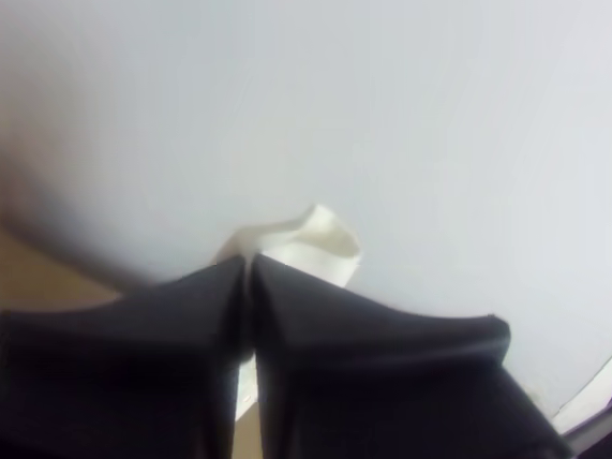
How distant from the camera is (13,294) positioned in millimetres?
462

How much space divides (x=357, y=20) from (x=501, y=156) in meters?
0.26

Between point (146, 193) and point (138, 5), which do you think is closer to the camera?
point (138, 5)

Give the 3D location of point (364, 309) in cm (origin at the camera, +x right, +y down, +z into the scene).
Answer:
(1.0, 1.3, 6.0)

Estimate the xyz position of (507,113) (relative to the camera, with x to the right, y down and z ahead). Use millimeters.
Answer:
(271, -138, 416)

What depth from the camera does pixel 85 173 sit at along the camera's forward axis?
0.59m

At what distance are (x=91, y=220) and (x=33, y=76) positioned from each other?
314 mm

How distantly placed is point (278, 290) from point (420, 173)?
0.45 m

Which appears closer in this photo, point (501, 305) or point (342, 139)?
point (342, 139)

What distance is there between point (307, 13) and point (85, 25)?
368 mm

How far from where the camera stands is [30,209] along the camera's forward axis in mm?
685

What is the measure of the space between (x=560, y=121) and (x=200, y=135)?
522mm

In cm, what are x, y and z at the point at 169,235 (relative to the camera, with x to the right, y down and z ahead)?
(-23.8, 1.5, 62.0)

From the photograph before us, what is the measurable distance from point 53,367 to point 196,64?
0.50m

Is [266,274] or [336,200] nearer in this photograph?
[266,274]

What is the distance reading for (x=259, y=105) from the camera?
0.47 meters

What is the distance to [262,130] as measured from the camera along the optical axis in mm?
491

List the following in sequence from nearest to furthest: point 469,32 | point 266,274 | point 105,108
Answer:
1. point 266,274
2. point 469,32
3. point 105,108

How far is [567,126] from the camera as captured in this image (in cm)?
40.4

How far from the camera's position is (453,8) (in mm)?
363

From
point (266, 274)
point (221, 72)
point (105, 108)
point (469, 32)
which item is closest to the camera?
point (266, 274)

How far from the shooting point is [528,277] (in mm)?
533

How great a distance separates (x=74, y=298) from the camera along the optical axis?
50.6 cm
